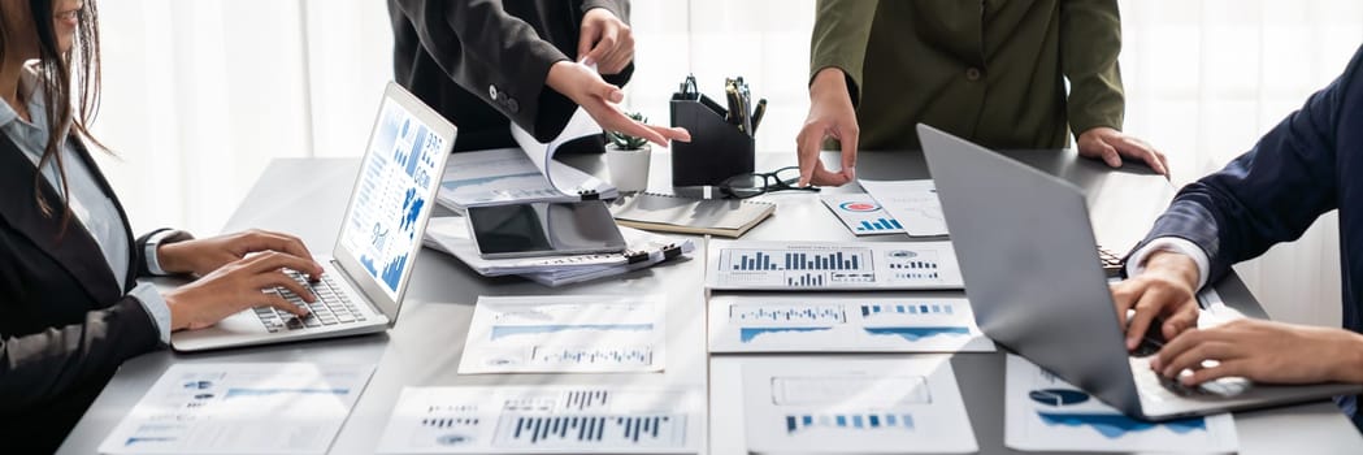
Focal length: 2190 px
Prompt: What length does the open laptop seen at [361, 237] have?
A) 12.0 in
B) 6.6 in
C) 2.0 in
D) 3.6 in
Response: A

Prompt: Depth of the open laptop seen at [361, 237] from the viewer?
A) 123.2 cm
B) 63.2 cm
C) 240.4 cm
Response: C

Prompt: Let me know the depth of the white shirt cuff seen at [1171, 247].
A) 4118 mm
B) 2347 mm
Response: B

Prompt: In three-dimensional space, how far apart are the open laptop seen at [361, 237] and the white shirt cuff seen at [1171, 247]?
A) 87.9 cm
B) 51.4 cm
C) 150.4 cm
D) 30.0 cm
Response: A

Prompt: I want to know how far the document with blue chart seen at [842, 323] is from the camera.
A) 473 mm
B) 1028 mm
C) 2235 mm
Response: C

